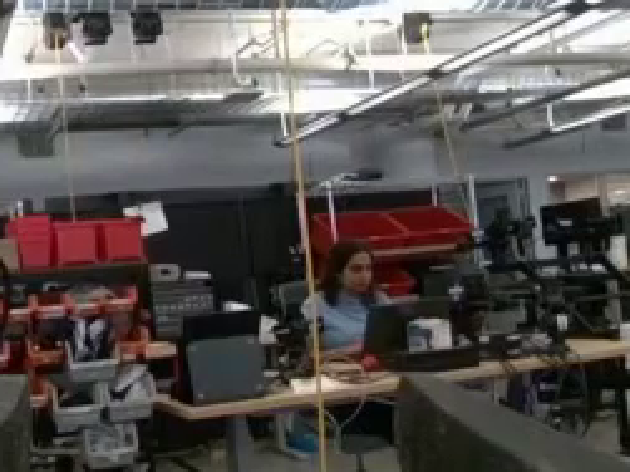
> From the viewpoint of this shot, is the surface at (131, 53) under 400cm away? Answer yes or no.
No.
